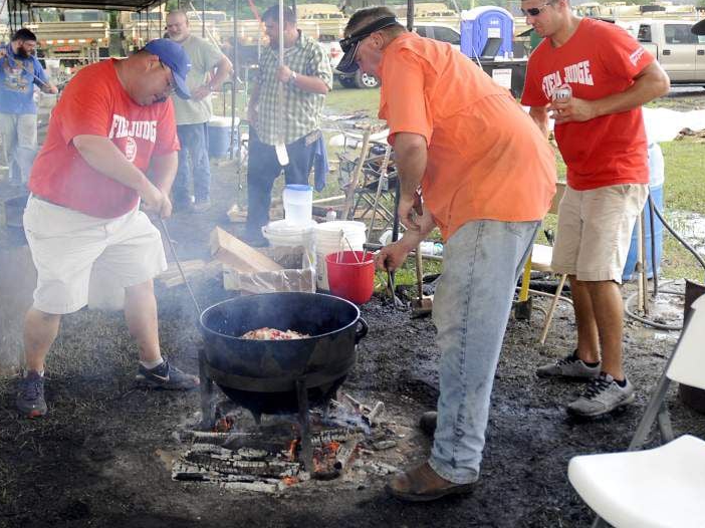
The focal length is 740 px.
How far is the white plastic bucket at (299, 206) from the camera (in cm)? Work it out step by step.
Opposite edges: (298, 184), (298, 223)
Physical size ≈ 34.1 cm
Apparent size = 223 - 184 = 39 px
Depth = focal length * physical size / apparent size = 740 * 34.1 / 39 = 647.0 cm
